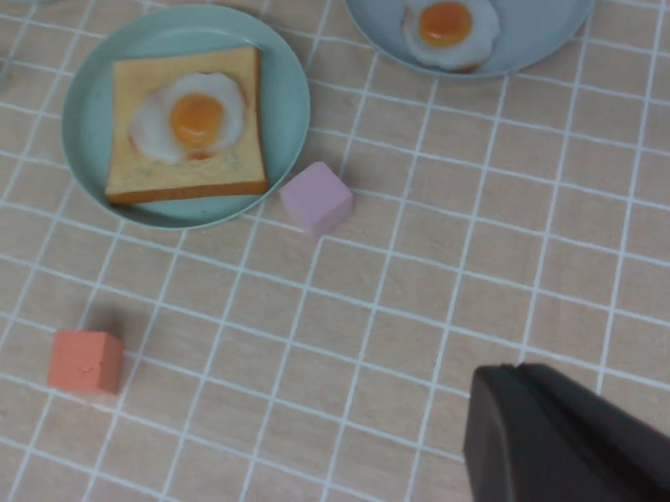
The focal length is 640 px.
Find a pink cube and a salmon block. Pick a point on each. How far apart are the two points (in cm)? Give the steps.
Pink cube: pixel (316, 196), depth ≈ 42.1 cm
Salmon block: pixel (87, 351), depth ≈ 40.7 cm
Gap in the image plane ≈ 17.8 cm
Depth gap = 42.1 - 40.7 = 1.4 cm
Total distance = √(gap in the image plane² + depth gap²) = √(17.8² + 1.4²) = 17.9 cm
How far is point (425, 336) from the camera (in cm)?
41.9
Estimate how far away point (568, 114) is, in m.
0.45
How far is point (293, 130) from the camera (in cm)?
46.6
